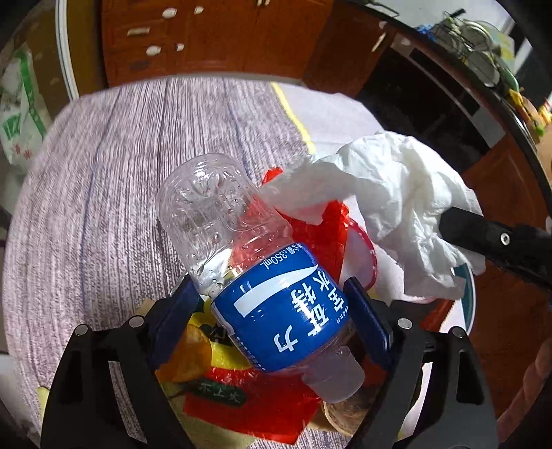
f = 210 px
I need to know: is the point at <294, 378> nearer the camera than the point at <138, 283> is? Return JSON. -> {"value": true}
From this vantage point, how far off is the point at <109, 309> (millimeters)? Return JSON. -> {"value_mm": 118}
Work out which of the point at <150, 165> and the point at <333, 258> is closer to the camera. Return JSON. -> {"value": "point at <333, 258>"}
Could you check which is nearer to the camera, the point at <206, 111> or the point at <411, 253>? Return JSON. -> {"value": "point at <411, 253>"}
